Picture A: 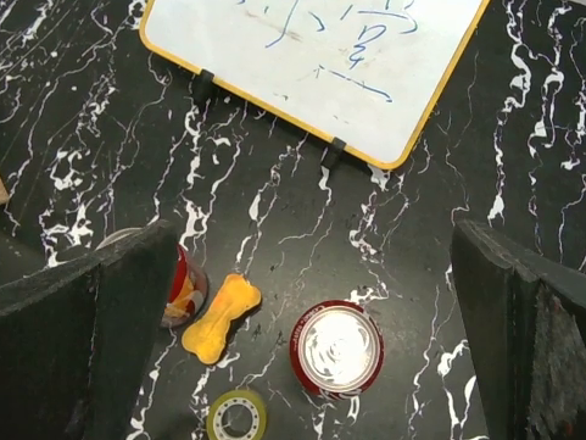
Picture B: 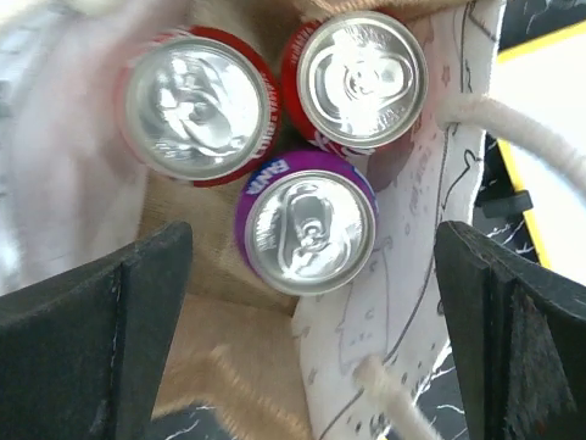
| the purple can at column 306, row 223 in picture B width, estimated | 6 cm |
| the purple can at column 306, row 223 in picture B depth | 20 cm |
